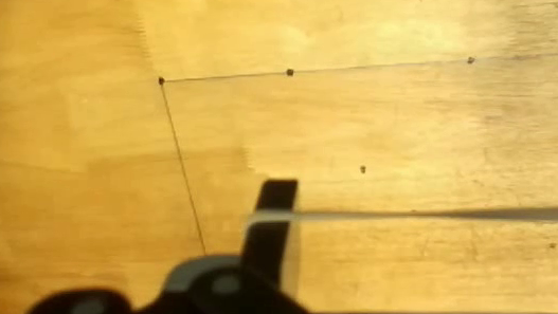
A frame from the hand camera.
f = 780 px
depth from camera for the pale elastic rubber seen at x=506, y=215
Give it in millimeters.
536 millimeters.
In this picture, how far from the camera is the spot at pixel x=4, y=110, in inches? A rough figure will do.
26 inches.
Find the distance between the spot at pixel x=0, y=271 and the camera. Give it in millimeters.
734 millimeters.
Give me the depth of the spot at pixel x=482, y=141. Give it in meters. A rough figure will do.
0.52 meters.
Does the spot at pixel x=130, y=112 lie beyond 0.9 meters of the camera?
No.
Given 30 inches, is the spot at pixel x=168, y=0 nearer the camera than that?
Yes.
